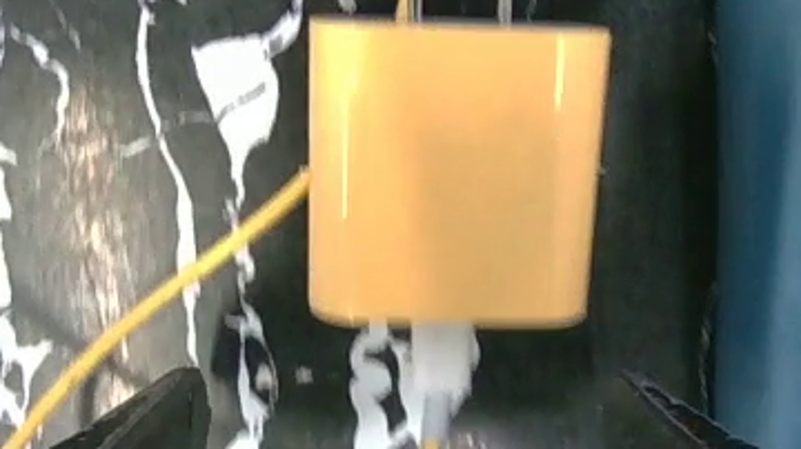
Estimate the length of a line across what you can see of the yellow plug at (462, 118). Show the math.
Actual span ≈ 4.0 cm
Endpoints: (310, 118), (601, 118)
Span in pixels = 601 - 310 = 291 px
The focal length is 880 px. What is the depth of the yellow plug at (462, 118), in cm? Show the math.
Depth = focal length × actual span / span in pixels = 880 × 4.0 / 291 = 12.1 cm
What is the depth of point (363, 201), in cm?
12.0
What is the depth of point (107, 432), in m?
0.115
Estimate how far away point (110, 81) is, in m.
0.145
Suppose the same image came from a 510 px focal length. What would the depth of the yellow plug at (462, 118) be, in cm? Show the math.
Depth = focal length × actual span / span in pixels = 510 × 4.0 / 291 = 7.0 cm
